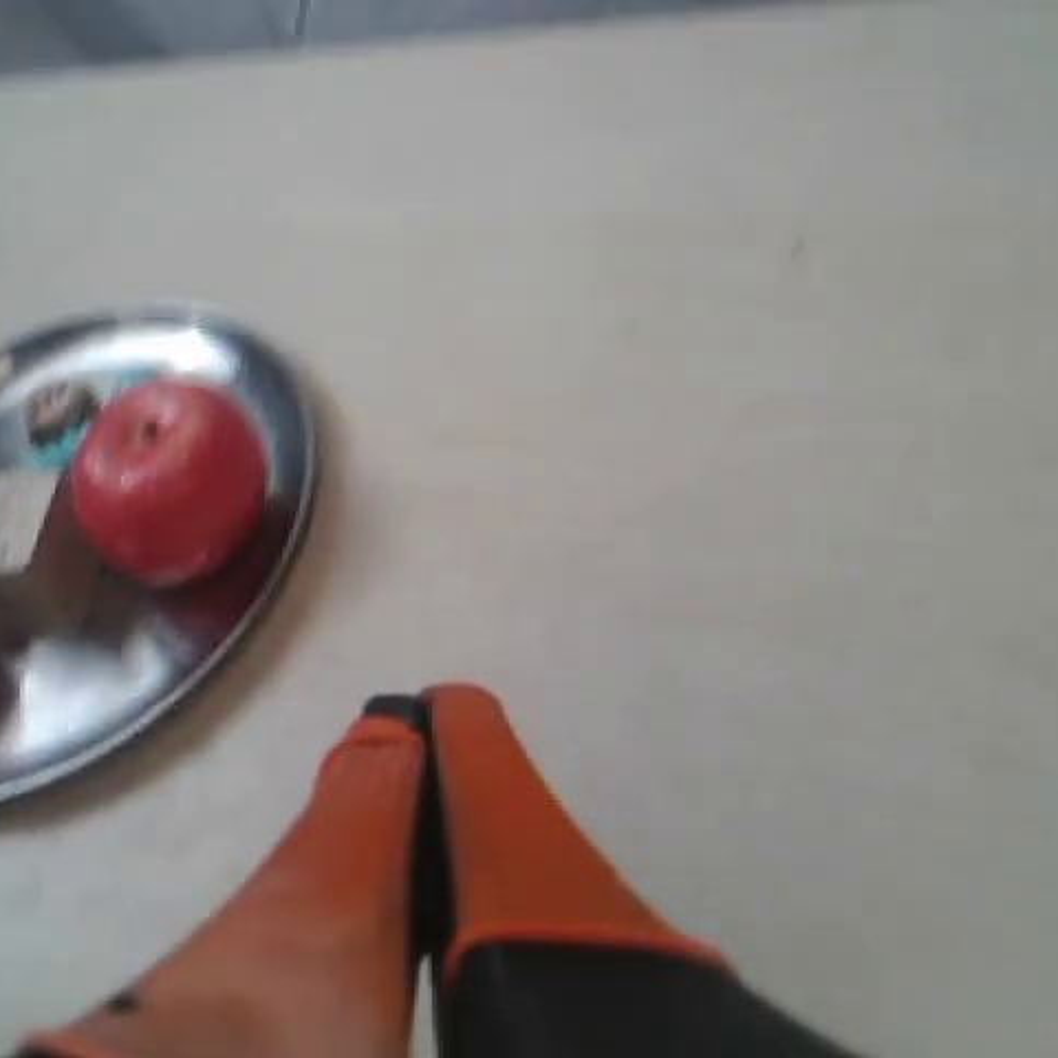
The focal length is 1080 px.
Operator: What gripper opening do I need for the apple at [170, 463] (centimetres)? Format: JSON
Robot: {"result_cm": 8.1}
